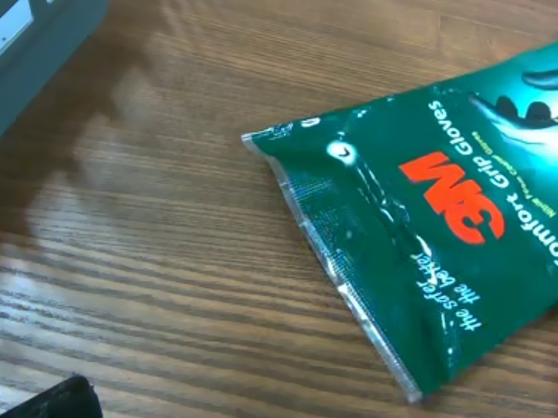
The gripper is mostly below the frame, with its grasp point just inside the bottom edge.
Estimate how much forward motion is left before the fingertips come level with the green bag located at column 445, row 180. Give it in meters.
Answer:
0.150 m
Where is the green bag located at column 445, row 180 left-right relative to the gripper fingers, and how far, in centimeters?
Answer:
right by 4.8 cm
